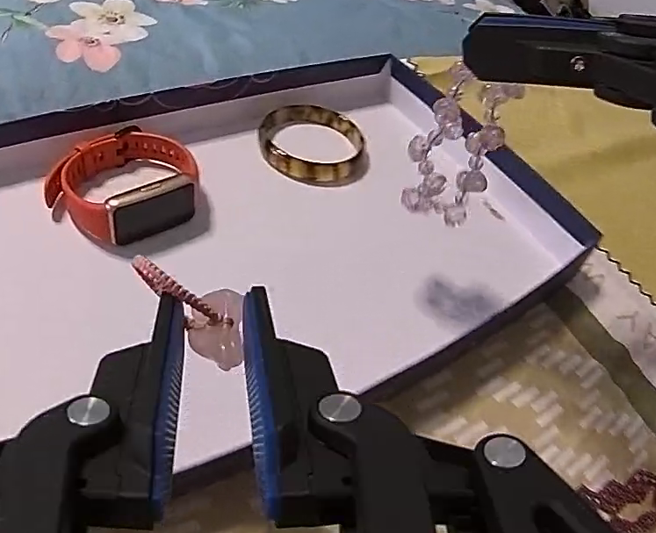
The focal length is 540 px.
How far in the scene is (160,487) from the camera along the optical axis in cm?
7.2

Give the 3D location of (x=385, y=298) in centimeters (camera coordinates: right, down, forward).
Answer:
(2.6, 1.4, 24.3)

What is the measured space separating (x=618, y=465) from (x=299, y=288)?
17.0 centimetres

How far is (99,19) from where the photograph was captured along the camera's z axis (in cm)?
47.2

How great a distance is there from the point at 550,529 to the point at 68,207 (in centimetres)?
23.4

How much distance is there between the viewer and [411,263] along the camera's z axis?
259 millimetres

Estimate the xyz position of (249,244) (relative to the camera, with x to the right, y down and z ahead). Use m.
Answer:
(-0.035, -0.010, 0.244)

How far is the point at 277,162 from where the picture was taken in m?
0.279

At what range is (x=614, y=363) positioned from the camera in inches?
9.60

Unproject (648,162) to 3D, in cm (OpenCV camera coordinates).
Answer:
(26.8, -6.9, 38.2)

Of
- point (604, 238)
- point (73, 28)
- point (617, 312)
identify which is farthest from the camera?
point (73, 28)

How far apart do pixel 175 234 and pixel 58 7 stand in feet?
1.275

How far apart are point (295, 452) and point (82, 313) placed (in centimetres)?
15.1

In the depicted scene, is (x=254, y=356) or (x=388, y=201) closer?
(x=254, y=356)

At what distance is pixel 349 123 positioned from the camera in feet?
1.010

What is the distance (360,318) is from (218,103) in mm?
143

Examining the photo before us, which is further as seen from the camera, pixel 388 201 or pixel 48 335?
pixel 388 201

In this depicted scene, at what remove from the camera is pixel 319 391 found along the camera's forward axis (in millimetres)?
93

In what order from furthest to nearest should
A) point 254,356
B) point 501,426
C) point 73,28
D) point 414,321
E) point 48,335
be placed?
point 73,28 → point 414,321 → point 501,426 → point 48,335 → point 254,356

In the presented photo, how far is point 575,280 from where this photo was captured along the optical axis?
0.278m

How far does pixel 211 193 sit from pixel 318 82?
10.9 cm

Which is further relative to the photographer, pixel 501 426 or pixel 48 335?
pixel 501 426

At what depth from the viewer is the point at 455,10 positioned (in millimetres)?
757
